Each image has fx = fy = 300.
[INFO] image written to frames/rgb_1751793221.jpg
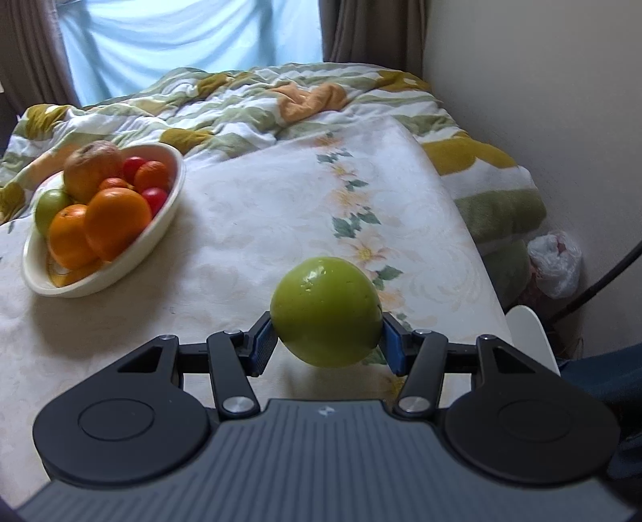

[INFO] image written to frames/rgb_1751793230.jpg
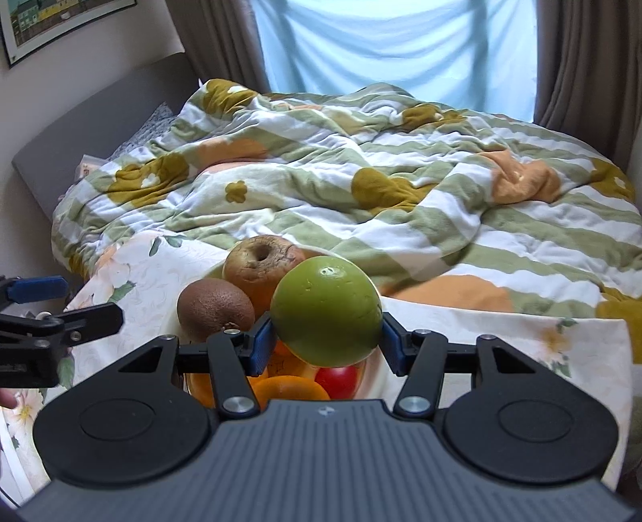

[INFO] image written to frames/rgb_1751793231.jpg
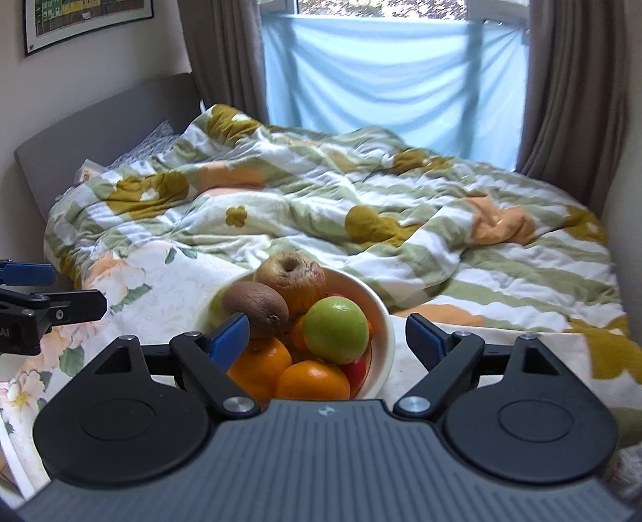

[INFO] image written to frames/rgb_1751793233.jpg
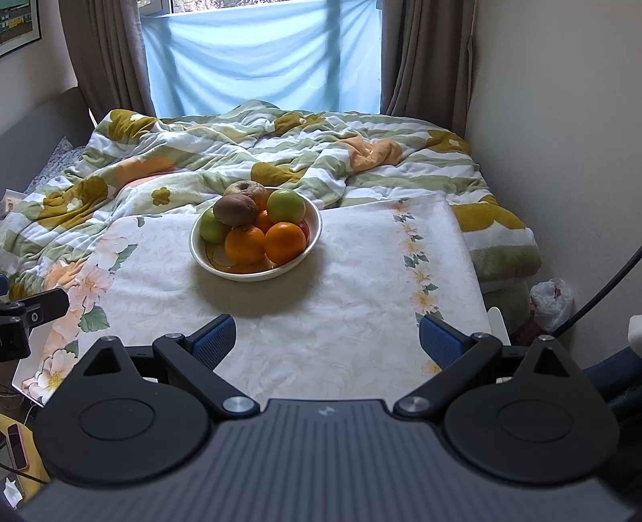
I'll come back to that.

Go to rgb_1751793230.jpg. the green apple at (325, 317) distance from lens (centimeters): 11
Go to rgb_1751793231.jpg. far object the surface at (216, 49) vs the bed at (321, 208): surface at (216, 49)
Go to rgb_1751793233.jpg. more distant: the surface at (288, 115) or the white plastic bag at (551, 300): surface at (288, 115)
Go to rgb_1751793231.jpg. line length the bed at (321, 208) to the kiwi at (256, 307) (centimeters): 55
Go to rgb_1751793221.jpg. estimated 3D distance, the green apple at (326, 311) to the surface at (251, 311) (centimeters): 9
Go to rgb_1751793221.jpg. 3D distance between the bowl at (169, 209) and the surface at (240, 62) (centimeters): 133
